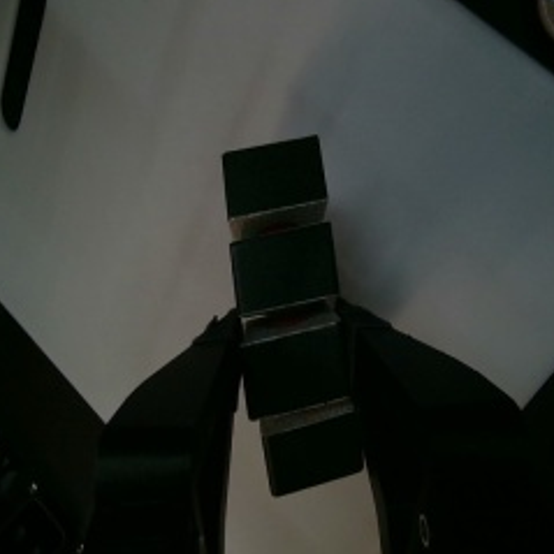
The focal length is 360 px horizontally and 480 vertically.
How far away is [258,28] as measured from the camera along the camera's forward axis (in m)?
0.194

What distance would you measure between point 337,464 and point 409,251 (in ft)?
0.327

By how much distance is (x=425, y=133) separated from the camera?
0.572 feet

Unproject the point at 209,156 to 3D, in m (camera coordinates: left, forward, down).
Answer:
(0.040, 0.213, -0.053)

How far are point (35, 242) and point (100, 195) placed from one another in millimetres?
72

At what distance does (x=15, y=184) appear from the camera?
0.884ft

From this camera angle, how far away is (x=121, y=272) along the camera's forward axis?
9.72 inches

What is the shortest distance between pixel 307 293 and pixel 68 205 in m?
0.211

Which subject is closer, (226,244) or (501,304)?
(501,304)

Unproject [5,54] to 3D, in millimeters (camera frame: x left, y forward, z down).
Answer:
(193, 254, -119)

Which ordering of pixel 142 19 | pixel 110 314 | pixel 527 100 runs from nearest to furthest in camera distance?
pixel 527 100
pixel 142 19
pixel 110 314

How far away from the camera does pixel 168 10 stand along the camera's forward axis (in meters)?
0.210

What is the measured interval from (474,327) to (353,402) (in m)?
0.093

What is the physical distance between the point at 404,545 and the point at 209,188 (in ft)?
0.555

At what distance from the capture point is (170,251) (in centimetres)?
23.1

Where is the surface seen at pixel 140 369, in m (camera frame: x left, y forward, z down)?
(0.097, 0.253, 0.049)

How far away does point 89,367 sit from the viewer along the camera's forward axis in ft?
0.884

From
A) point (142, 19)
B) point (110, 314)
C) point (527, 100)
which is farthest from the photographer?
point (110, 314)

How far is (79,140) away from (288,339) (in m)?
0.206

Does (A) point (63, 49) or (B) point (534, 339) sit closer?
(B) point (534, 339)

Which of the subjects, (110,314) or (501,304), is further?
(110,314)

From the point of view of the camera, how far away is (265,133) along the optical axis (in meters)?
0.200

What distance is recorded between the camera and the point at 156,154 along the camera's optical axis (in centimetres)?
22.5
